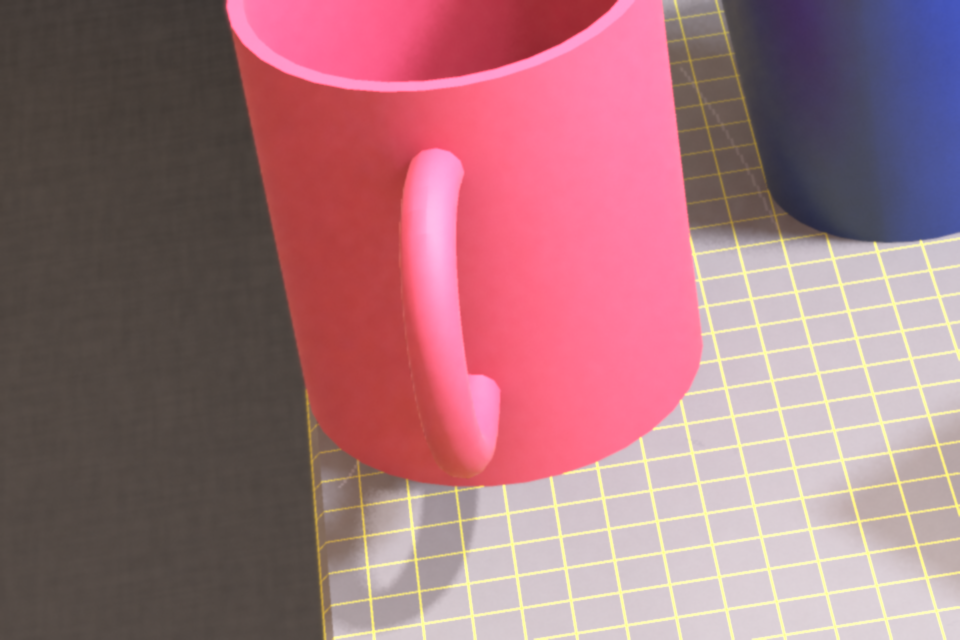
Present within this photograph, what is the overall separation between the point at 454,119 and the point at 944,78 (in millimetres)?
119

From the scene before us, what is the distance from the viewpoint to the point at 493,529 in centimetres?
65.9

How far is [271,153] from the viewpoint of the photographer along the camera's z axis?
2.125ft

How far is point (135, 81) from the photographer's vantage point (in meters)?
2.012

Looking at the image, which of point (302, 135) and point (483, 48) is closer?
point (302, 135)

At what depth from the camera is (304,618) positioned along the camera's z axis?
5.293 feet

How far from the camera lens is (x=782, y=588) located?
2.083ft

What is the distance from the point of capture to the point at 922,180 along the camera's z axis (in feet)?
2.309

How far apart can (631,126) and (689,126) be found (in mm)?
122

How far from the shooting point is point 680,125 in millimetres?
761

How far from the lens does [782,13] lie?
684 mm

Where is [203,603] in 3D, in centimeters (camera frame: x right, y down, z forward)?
(-13.0, 13.4, 163.1)

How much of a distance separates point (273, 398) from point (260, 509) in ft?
0.286

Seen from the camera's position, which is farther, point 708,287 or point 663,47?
point 708,287

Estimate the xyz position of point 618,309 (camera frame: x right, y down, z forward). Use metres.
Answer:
(0.026, -0.002, 0.656)

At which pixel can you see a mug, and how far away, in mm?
(489, 198), 630 mm

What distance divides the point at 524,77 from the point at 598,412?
0.079 meters
